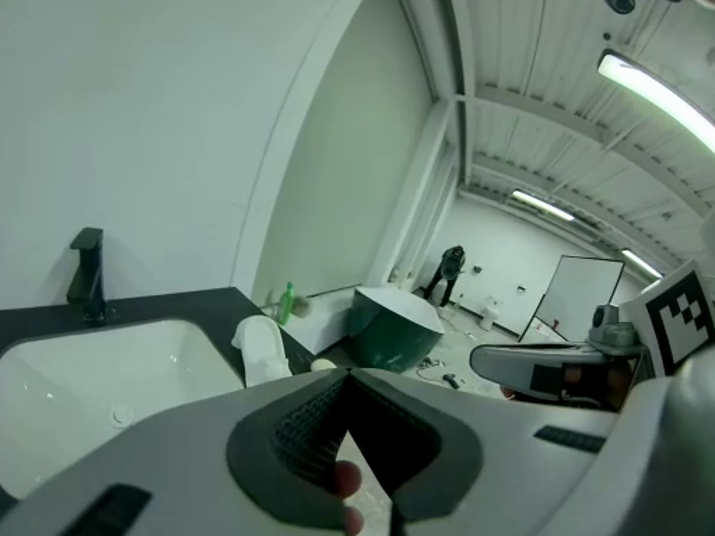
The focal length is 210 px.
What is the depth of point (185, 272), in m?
0.48
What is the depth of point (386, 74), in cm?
100.4
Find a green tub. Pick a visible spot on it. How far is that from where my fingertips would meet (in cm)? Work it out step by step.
Where the fingertips would meet: pixel (359, 363), depth: about 11.0 cm
Green tub: pixel (392, 323), depth: about 128.8 cm
Ahead = object depth - fingertip depth = 128.8 - 11.0 = 117.8 cm
Right of the fingertips: about 29.0 cm
Down from the fingertips: about 30.8 cm
Distance = sqrt(ahead^2 + right^2 + down^2) = sqrt(117.8^2 + 29.0^2 + 30.8^2) = 125.2 cm
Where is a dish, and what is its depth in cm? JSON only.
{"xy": [262, 346], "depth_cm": 37.4}
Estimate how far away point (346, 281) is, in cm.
180.2
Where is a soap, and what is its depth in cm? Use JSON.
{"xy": [322, 363], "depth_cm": 42.9}
